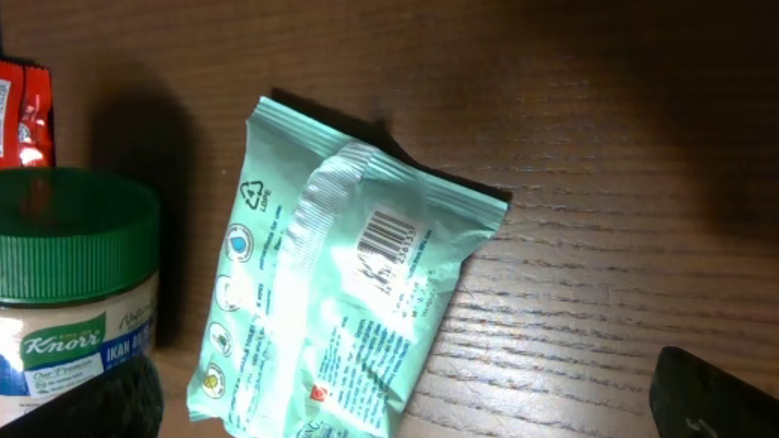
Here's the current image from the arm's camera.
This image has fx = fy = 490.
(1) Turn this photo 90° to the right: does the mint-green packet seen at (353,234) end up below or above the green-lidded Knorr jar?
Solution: Below
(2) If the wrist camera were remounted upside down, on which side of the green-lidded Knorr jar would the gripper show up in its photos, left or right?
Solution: Left
